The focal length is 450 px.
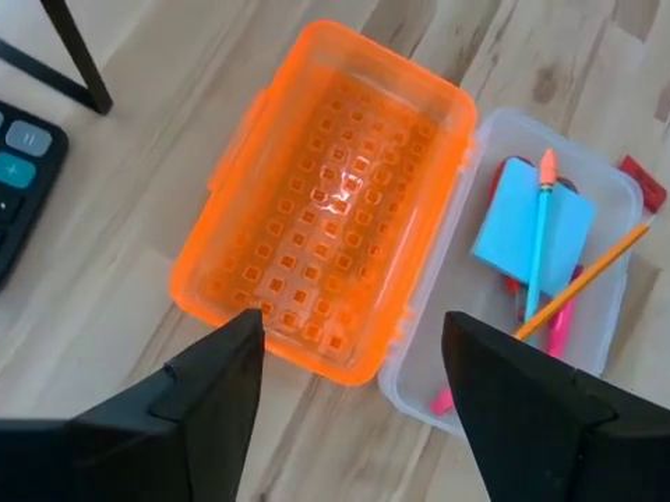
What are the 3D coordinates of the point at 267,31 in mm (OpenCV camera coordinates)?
(-50, -163, 334)

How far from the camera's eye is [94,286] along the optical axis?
27.5 centimetres

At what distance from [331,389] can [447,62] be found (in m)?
0.268

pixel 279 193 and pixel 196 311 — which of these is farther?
pixel 279 193

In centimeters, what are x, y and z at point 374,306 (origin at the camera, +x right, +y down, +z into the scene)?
(2.7, 3.8, 30.9)

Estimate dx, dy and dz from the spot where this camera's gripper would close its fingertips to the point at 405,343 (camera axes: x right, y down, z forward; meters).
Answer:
(0.035, 0.035, 0.159)

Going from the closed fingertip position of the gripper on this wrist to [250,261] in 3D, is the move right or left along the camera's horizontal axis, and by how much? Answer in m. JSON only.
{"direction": "left", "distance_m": 0.063}

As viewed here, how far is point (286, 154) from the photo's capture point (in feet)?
1.038

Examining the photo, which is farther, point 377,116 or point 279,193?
point 377,116

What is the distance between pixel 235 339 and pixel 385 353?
20.9cm

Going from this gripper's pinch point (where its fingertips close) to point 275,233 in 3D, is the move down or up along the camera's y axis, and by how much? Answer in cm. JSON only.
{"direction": "up", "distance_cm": 3.2}

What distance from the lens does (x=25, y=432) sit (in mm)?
34

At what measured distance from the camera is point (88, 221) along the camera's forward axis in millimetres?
281

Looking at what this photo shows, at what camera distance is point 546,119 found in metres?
0.376

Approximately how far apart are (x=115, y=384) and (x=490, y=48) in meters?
0.377

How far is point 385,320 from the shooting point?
293 millimetres

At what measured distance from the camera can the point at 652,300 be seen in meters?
0.365

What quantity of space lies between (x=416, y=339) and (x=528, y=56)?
25.8cm

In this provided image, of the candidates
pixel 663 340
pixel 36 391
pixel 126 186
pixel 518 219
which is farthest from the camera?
pixel 663 340

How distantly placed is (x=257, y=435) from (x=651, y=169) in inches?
15.07

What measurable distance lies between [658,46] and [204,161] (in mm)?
418

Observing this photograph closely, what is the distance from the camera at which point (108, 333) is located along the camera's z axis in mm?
271

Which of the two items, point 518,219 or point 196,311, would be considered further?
point 518,219

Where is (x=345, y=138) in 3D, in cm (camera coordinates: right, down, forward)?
(0.7, -8.1, 32.8)

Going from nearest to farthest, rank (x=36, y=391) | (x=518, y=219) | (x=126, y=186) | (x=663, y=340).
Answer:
(x=36, y=391) → (x=126, y=186) → (x=518, y=219) → (x=663, y=340)

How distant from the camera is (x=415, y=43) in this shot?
0.361m

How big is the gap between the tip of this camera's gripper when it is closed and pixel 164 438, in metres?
0.064
